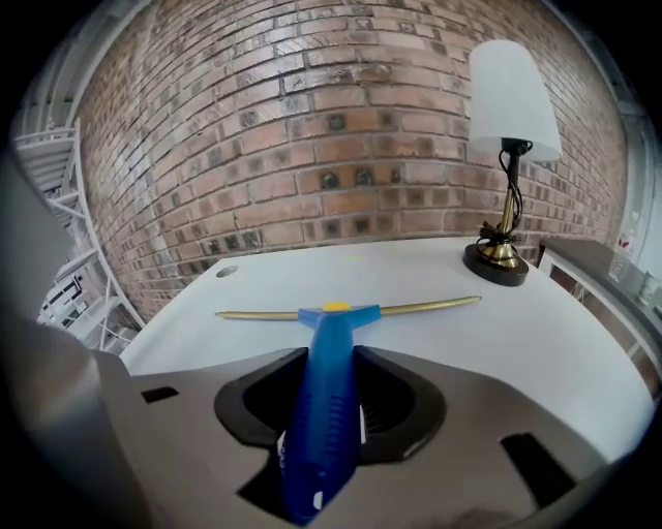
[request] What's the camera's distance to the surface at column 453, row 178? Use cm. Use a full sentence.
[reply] In this image, the depth of the surface at column 453, row 178 is roughly 29.9 centimetres.
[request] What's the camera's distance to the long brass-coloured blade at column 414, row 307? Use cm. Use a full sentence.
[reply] In this image, the depth of the long brass-coloured blade at column 414, row 307 is roughly 19.0 centimetres.
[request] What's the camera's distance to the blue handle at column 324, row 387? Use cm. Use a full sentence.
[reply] In this image, the depth of the blue handle at column 324, row 387 is roughly 7.3 centimetres.
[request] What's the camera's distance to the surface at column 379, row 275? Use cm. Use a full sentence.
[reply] In this image, the depth of the surface at column 379, row 275 is roughly 26.6 centimetres.
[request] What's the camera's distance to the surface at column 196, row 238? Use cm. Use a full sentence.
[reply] In this image, the depth of the surface at column 196, row 238 is roughly 40.9 centimetres.
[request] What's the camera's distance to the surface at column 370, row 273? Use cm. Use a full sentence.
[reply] In this image, the depth of the surface at column 370, row 273 is roughly 27.5 centimetres.
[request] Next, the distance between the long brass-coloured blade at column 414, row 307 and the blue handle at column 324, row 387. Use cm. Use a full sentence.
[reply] The blue handle at column 324, row 387 lies at a distance from the long brass-coloured blade at column 414, row 307 of about 16.4 centimetres.
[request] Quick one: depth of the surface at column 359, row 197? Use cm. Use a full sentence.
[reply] From where the picture was taken, the surface at column 359, row 197 is about 34.4 centimetres away.
